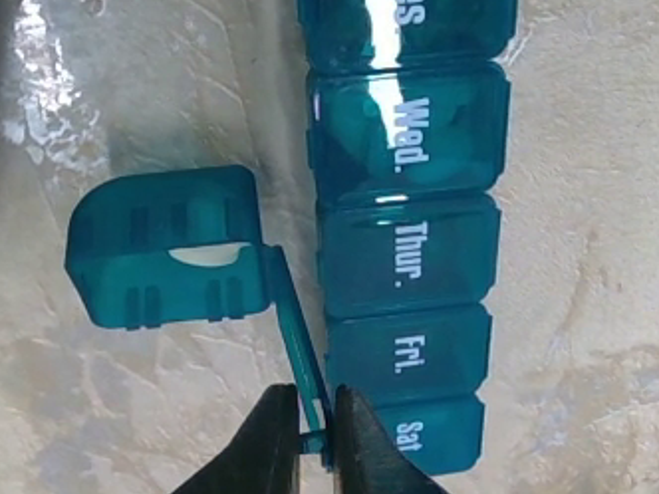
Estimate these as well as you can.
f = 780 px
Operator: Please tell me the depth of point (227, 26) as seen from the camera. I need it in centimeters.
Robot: 16.4 centimeters
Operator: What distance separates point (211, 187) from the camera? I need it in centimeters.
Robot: 15.5 centimeters
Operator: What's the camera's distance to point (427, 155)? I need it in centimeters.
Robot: 16.0 centimeters
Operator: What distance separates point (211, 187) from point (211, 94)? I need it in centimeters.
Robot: 2.7 centimeters
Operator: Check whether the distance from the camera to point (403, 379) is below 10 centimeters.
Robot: no
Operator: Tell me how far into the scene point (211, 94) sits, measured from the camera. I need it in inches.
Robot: 6.7 inches
